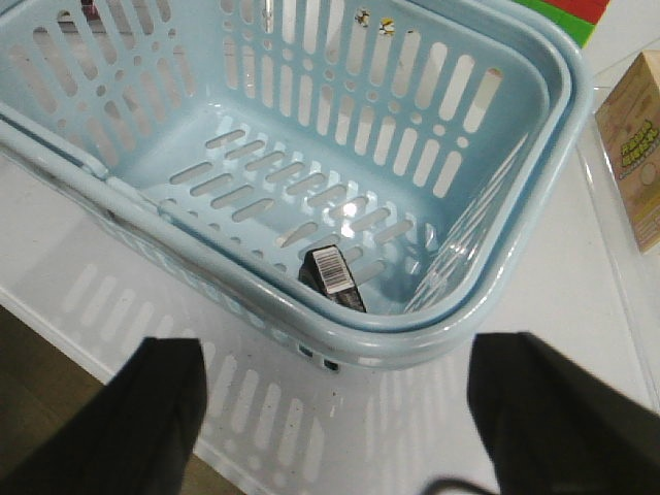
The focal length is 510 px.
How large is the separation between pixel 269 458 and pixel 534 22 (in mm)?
318

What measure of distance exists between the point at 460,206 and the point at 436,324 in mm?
221

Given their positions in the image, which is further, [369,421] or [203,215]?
[203,215]

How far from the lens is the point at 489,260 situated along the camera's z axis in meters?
0.215

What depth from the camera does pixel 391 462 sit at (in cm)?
34.9

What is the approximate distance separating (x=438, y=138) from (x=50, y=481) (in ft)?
1.133

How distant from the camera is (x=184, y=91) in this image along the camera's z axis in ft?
1.459

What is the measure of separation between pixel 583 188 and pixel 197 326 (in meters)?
0.365

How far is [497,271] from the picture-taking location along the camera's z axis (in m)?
0.212

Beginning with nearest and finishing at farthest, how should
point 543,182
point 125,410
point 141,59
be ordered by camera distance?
1. point 125,410
2. point 543,182
3. point 141,59

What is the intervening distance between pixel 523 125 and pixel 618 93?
232mm

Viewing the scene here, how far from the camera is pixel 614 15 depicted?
59.6cm

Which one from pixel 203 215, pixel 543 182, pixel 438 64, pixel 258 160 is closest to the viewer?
pixel 543 182

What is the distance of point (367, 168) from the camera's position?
44.5 centimetres

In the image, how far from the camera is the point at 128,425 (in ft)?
0.265

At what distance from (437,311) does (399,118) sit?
0.711 feet

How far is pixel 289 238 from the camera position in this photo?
419 millimetres

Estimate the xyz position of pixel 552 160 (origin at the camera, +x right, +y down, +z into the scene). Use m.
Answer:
(0.108, -0.036, 0.244)

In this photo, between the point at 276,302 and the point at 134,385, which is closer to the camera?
the point at 134,385

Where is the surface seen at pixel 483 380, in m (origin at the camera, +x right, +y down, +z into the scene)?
(0.032, 0.029, 0.103)

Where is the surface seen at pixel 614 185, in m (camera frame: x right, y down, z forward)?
(0.266, -0.047, 0.474)

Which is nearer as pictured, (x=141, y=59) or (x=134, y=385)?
(x=134, y=385)

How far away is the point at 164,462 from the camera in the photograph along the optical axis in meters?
0.083
